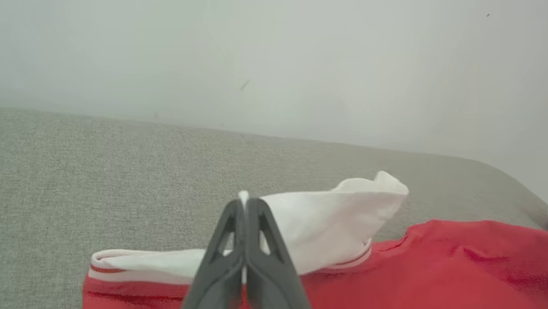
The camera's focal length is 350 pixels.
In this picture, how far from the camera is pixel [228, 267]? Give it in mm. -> Roughly 76 mm
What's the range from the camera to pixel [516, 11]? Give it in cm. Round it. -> Roughly 65 cm
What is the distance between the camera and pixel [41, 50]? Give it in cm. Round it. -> Roughly 40 cm
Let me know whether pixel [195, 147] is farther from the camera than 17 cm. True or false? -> True
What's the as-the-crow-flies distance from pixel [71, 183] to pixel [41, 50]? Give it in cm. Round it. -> Roughly 27 cm
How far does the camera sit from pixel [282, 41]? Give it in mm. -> Roughly 524 mm
